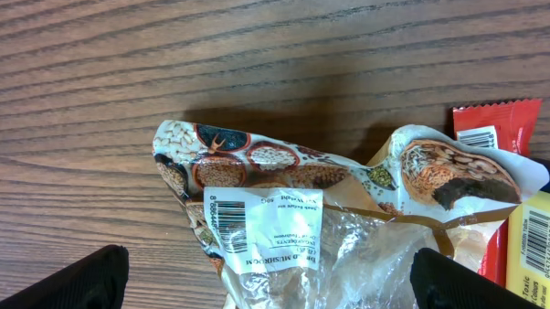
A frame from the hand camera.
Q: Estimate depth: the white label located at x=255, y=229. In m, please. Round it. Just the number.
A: 0.12
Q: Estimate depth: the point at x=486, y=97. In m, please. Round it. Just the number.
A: 0.13
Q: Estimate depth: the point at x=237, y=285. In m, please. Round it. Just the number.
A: 0.14
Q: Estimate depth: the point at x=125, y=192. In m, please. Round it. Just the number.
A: 0.17
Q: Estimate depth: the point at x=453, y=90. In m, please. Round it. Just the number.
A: 0.13
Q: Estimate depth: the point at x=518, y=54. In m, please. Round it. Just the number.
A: 0.12
